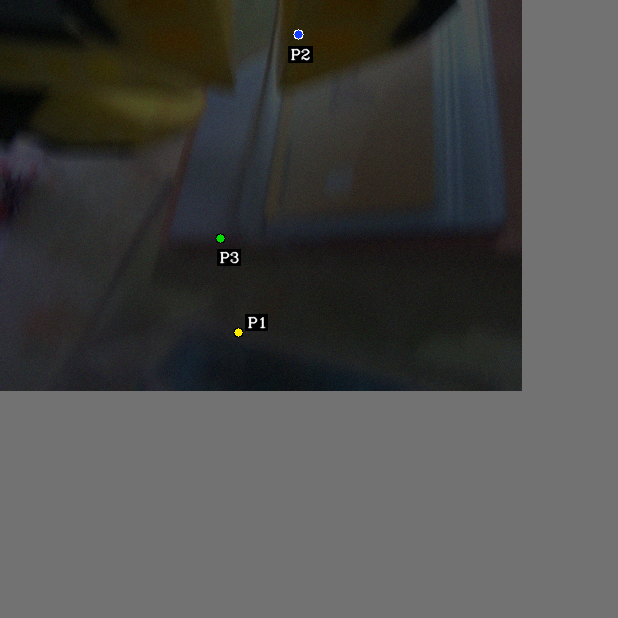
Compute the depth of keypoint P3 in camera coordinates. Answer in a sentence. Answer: Keypoint P3 has a depth from the camera of 0.131 m.
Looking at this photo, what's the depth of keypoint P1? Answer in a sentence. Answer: Relative to the camera, keypoint P1 sits at a depth of 0.118 m.
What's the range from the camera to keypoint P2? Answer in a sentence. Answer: In this image, the depth of keypoint P2 is roughly 0.062 m.
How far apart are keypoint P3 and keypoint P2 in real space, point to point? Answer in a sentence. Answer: The 3D distance between keypoint P3 and keypoint P2 comes to 0.089 m.
